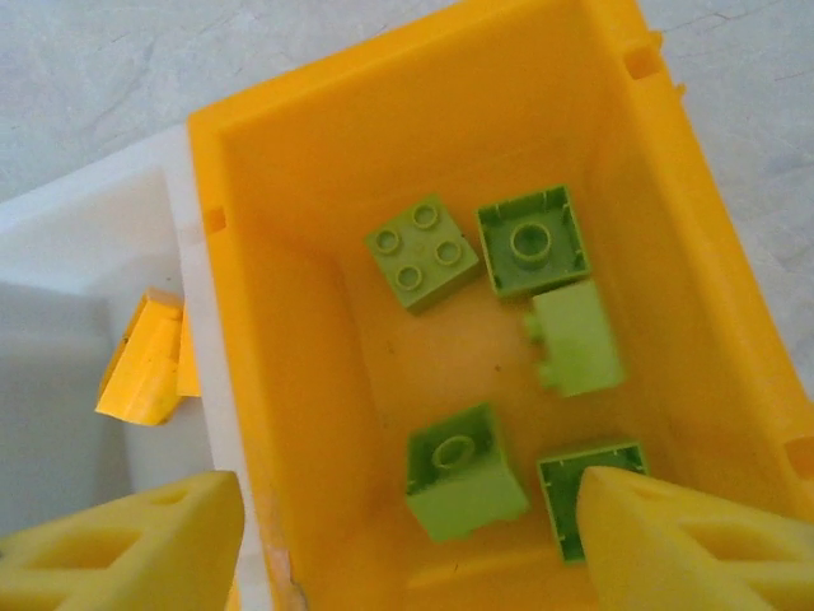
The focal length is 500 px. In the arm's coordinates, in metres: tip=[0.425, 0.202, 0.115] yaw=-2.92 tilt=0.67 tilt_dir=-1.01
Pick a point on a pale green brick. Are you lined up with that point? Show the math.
Pale green brick: pixel (575, 337)
Where the gripper would land if it went straight down: (463, 454)
Gap right in the image ≈ 0.035 m
Gap up in the image ≈ 0.035 m
Image right, in the arm's axes = (cos(yaw), sin(yaw)) = (cos(-2.92), sin(-2.92)) = (-0.976, -0.220)
Image up, in the arm's axes = (-sin(yaw), cos(yaw)) = (0.220, -0.976)
Move = gap right × image right + gap up × image up = 0.035 × (-0.976, -0.220) + 0.035 × (0.220, -0.976) = (-0.026, -0.042) m
Target = tip + move = (0.425, 0.202) + (-0.026, -0.042) = (0.399, 0.160) m
Length of the move = √((-0.026)² + (-0.042)²) = 0.049 m
Lined up (within 0.02 m)? 0.049 ≥ 0.02, so no
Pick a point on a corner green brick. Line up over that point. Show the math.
Corner green brick: pixel (560, 490)
Where the gripper would land if it went straight down: (463, 454)
Gap right in the image ≈ 0.028 m
Gap up in the image ≈ -0.010 m
Image right, in the arm's axes = (cos(yaw), sin(yaw)) = (cos(-2.92), sin(-2.92)) = (-0.976, -0.220)
Image up, in the arm's axes = (-sin(yaw), cos(yaw)) = (0.220, -0.976)
Move = gap right × image right + gap up × image up = 0.028 × (-0.976, -0.220) + (-0.010) × (0.220, -0.976) = (-0.030, 0.004) m
Target = tip + move = (0.425, 0.202) + (-0.030, 0.004) = (0.395, 0.206) m
Length of the move = √((-0.030)² + 0.004²) = 0.030 m
Lined up before the move (within 0.02 m)? 0.030 ≥ 0.02, so no
